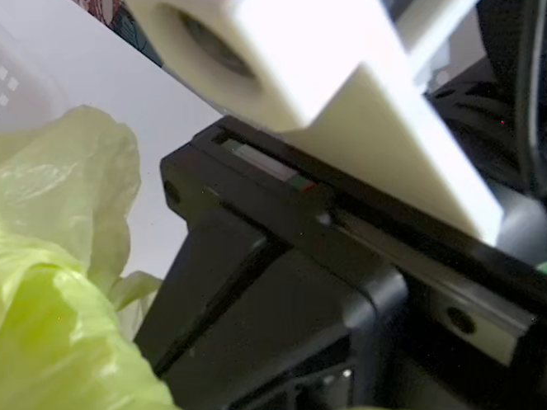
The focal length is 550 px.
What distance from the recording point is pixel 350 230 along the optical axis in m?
0.14

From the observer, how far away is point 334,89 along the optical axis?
93 mm

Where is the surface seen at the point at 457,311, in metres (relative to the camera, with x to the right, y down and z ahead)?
(0.034, 0.020, 0.136)

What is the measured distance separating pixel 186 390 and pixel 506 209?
8.5cm

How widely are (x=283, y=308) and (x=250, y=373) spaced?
0.01m

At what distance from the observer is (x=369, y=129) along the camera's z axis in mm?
119

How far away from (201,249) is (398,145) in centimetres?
5.1

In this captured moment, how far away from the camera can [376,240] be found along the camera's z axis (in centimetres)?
14.2

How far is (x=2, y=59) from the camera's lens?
1.090 feet

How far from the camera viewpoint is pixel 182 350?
5.18 inches

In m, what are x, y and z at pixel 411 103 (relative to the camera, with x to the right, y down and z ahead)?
(0.021, -0.016, 0.106)

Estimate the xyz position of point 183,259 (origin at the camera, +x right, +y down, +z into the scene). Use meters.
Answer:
(-0.023, 0.013, 0.144)

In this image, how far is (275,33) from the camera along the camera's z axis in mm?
82

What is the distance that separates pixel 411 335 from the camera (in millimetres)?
143

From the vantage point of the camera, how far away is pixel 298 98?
9.0 cm
